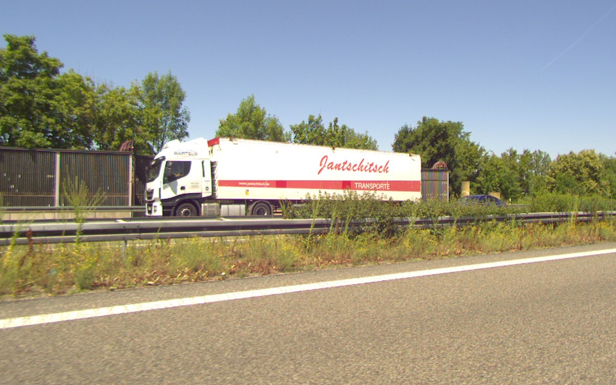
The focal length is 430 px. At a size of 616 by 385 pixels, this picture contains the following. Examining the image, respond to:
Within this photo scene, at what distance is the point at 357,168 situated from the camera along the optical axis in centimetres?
2476

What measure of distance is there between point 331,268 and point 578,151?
2793 inches

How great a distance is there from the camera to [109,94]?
85.1 feet

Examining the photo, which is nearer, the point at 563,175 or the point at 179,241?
the point at 179,241

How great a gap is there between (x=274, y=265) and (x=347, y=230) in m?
2.46

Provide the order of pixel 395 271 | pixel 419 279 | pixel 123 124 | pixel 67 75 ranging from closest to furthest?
pixel 419 279 < pixel 395 271 < pixel 67 75 < pixel 123 124

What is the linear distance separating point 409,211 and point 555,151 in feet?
206

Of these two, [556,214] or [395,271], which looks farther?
[556,214]

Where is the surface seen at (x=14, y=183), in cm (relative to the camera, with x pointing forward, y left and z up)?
(2321, 1639, 47)

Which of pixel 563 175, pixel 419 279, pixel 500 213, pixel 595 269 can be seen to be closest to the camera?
pixel 419 279

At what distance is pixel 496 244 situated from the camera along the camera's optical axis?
10529 millimetres

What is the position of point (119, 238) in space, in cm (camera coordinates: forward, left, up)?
(737, 329, -78)

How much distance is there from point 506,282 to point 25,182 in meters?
25.4

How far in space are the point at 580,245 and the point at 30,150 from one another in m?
26.1

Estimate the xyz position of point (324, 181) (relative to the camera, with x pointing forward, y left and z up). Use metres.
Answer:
(23.47, -0.88, 0.57)

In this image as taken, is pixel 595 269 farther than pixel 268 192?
No

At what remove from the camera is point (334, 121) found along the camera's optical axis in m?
41.3

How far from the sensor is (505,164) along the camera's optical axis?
51677 millimetres

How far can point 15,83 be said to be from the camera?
24.0 meters

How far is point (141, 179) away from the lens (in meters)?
27.2

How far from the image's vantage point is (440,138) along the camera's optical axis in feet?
147

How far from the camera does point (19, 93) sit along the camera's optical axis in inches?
947

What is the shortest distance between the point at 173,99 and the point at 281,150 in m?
12.2
